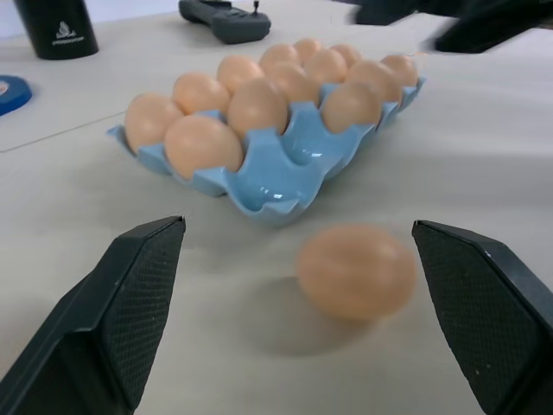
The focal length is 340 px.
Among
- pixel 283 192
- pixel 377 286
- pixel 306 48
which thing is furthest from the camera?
pixel 306 48

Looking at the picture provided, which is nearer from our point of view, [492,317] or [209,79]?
[492,317]

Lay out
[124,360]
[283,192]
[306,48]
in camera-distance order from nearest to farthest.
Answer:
[124,360], [283,192], [306,48]

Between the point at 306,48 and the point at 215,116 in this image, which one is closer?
the point at 215,116

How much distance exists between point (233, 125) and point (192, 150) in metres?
0.042

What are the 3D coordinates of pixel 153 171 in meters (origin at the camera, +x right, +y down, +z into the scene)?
(-0.081, -0.025, 0.226)

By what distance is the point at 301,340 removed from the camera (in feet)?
0.436

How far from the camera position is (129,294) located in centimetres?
6.4

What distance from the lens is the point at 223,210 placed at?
7.86 inches

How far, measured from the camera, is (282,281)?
15.6cm

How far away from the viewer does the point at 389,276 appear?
125 mm

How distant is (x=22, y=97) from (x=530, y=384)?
40.4 centimetres

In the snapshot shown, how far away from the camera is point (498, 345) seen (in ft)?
0.212

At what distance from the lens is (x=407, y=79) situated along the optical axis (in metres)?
0.272

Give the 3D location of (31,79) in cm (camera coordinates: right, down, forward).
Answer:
(-27.0, -14.3, 37.1)

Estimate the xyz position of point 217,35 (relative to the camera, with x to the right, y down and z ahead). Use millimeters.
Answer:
(-82, -247, 478)

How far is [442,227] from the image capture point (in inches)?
3.62

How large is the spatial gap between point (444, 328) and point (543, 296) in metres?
0.029

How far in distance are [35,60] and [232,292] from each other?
461 millimetres

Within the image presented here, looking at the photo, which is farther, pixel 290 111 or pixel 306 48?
pixel 306 48

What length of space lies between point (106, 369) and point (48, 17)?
1.586 ft

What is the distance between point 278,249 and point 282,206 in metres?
0.028

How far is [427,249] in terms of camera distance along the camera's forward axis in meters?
0.096
